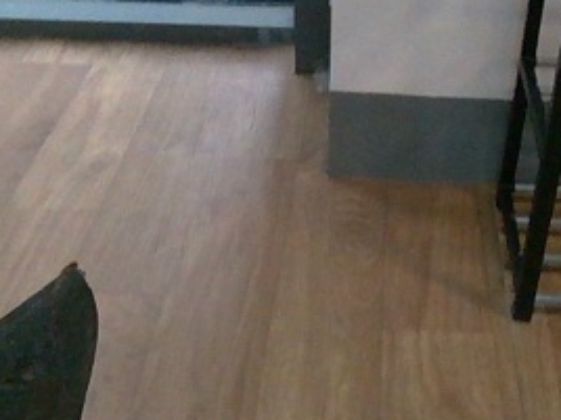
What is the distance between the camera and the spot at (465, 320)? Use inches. 30.9 in.
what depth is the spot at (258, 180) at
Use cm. 97.9 cm.
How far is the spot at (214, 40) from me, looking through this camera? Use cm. 134.6 cm.
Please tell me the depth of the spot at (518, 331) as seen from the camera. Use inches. 30.4 in.
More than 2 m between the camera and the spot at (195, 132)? No.
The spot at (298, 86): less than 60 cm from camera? No.
